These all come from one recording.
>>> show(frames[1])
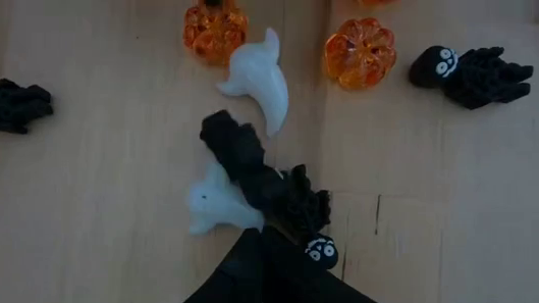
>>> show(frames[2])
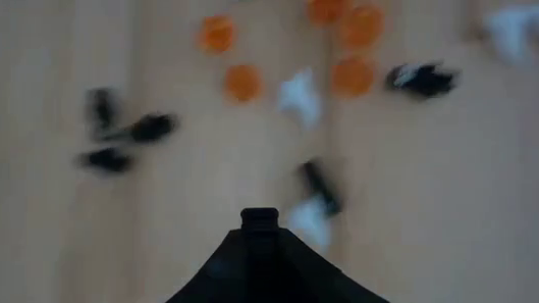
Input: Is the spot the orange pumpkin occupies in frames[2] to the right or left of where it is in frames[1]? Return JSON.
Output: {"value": "left"}
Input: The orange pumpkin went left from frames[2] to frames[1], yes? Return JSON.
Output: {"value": "no"}
